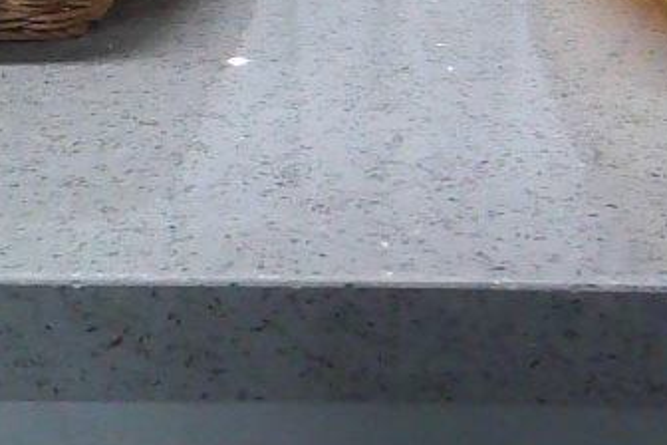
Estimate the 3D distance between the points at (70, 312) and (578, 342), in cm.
13.3
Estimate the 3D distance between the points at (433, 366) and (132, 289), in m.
0.081
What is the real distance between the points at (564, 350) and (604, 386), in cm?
1.6
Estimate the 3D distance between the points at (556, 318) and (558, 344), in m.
0.008
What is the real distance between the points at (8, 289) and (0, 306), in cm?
0.5
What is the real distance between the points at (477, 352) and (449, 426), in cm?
4.6
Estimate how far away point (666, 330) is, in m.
0.253
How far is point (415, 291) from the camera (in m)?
0.252
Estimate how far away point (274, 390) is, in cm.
26.3
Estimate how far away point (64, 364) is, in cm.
26.1
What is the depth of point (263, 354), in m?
0.259
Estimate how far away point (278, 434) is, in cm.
29.3
